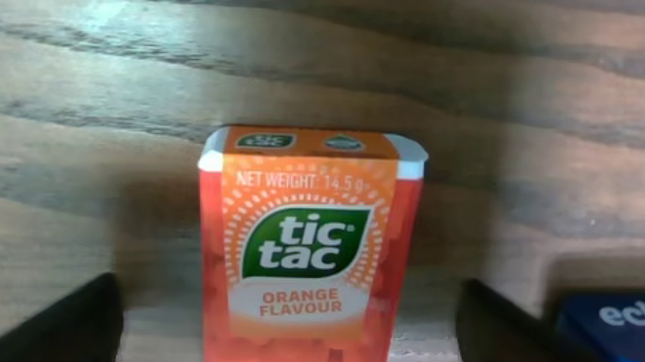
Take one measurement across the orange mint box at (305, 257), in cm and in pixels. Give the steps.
True size ~ 3.6 cm
Endpoints: (203, 257), (406, 257)
Size in the image = 406 - 203 = 203 px
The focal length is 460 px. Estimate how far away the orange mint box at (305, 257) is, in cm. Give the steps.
Distance = focal length * true size / size in the image = 460 * 3.6 / 203 = 8.2 cm
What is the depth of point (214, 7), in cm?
8.2
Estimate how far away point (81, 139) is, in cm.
8.9
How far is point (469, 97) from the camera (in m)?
0.089
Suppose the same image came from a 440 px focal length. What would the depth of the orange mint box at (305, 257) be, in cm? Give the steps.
Distance = focal length * true size / size in the image = 440 * 3.6 / 203 = 7.8 cm
